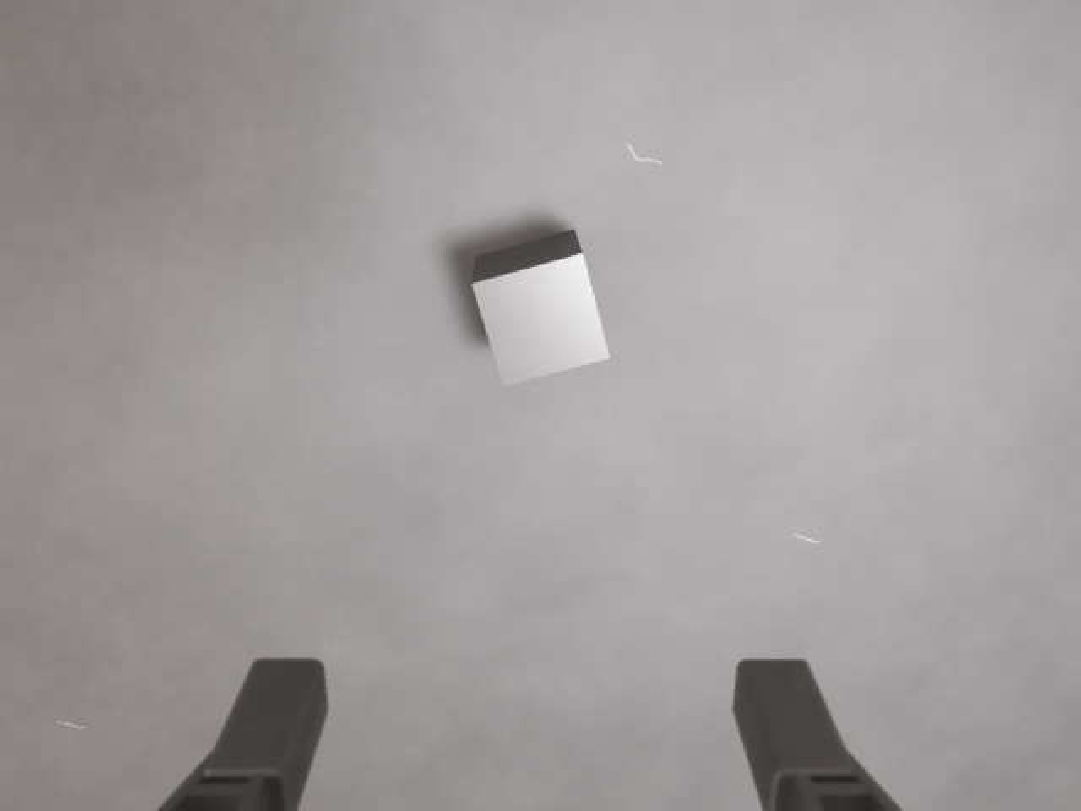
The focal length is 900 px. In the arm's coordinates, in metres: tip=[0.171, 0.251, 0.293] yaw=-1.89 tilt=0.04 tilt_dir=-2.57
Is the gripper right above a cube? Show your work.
Cube: pixel (539, 308)
Going straight down, the gripper lands at: (515, 294)
Gap right in the picture ≈ 0.009 m
Gap up in the picture ≈ -0.005 m
Picture right, in the arm's axes = (cos(yaw), sin(yaw)) = (cos(-1.89), sin(-1.89)) = (-0.314, -0.949)
Picture up, in the arm's axes = (-sin(yaw), cos(yaw)) = (0.949, -0.314)
Move = gap right * picture right + gap up * picture up = 0.009 * (-0.314, -0.949) + (-0.005) * (0.949, -0.314) = (-0.008, -0.007) m
New position = tip + move = (0.171, 0.251) + (-0.008, -0.007) = (0.163, 0.244) m
Distance to move = sqrt((-0.008)^2 + (-0.007)^2) = 0.011 m
Lined up (within 0.02 m)? 0.011 < 0.02, so yes
